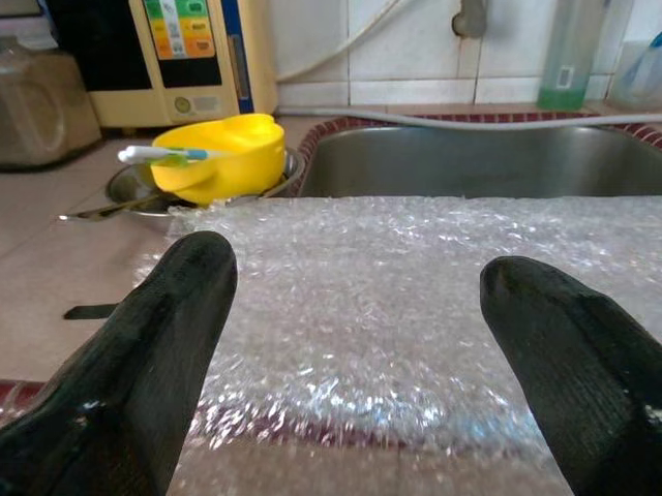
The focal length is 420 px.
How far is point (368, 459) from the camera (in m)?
0.169
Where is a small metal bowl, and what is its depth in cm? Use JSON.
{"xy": [131, 183], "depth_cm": 35.8}
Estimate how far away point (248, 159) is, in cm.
32.1
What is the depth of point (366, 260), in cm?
23.3
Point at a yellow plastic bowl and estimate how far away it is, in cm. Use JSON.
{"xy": [221, 176], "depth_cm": 31.4}
